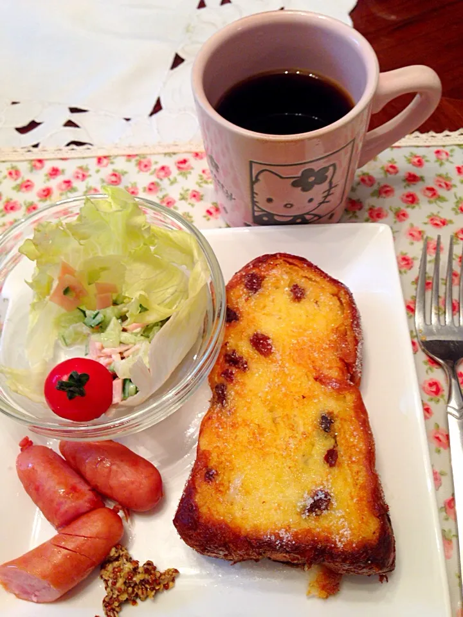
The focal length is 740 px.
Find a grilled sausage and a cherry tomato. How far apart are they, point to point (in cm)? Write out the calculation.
Grilled sausage: at (116, 472), depth ≈ 30.4 cm
Cherry tomato: at (79, 389), depth ≈ 29.6 cm
Gap across the image ≈ 3.7 cm
Depth gap = 30.4 - 29.6 = 0.8 cm
Distance = √(gap across the image² + depth gap²) = √(3.7² + 0.8²) = 3.8 cm
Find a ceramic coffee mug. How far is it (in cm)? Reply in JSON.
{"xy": [314, 153], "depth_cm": 30.4}
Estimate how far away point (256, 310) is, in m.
0.326
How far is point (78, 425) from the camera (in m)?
0.306
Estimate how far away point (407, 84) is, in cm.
31.2
